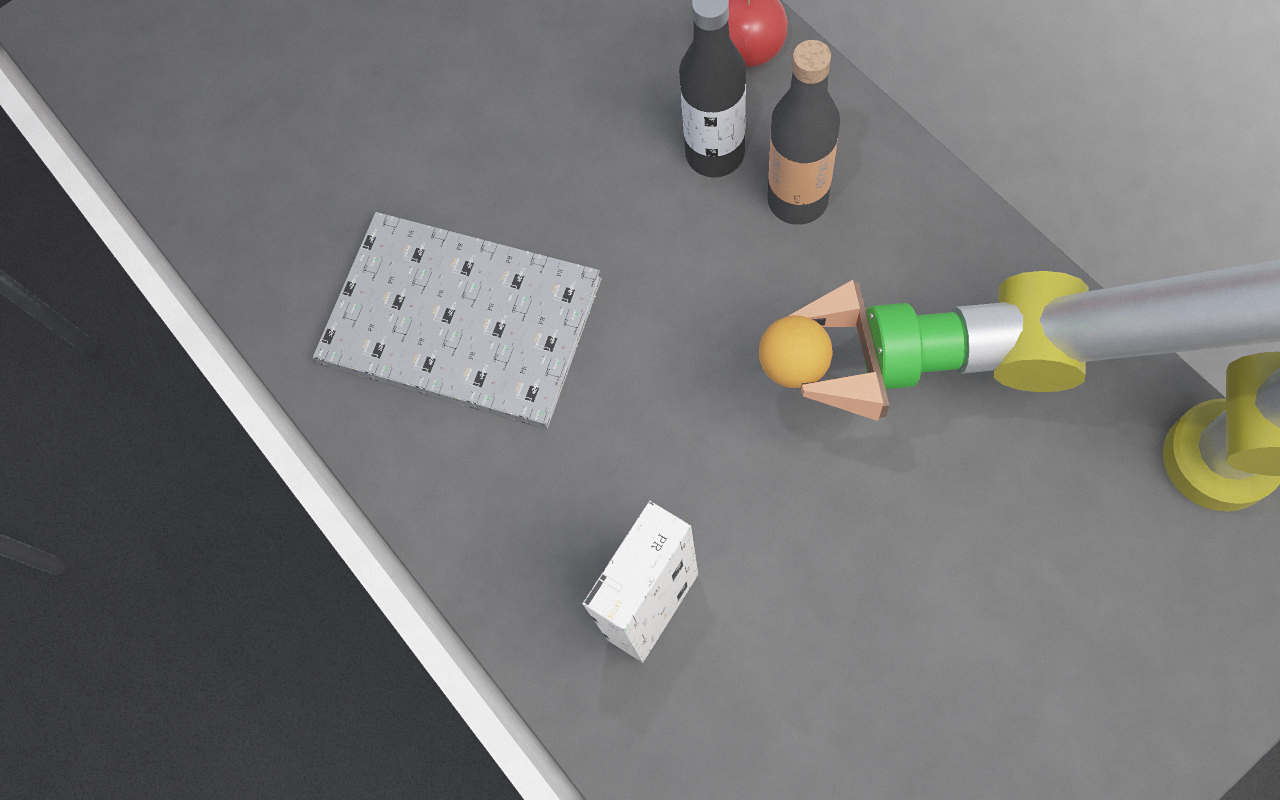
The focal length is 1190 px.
### What's the distance from my viewpoint to the spot at pixel (812,201) in millimetres? Tell me briefly.
The distance between the lens and the spot at pixel (812,201) is 1125 mm.

### What's the distance from my viewpoint to the book at (459,319) in millimetres? Tell me briefly.
The distance between the lens and the book at (459,319) is 1139 mm.

### What's the distance from my viewpoint to the box at (644,581) in millimetres? Tell me briefly.
The distance between the lens and the box at (644,581) is 871 mm.

### What's the distance from my viewpoint to the bottle at (803,139) in millimetres? Tell me briefly.
The distance between the lens and the bottle at (803,139) is 1027 mm.

### What's the distance from my viewpoint to the spot at pixel (437,359) in millimetres? Tell me briefly.
The distance between the lens and the spot at pixel (437,359) is 1126 mm.

### What's the distance from my viewpoint to the spot at pixel (403,309) in millimetres? Tell me briefly.
The distance between the lens and the spot at pixel (403,309) is 1147 mm.

### how far away is the spot at pixel (1244,733) from the camera in this shot
Report lengths in millimetres. Tell me briefly.
The camera is separated from the spot at pixel (1244,733) by 979 mm.

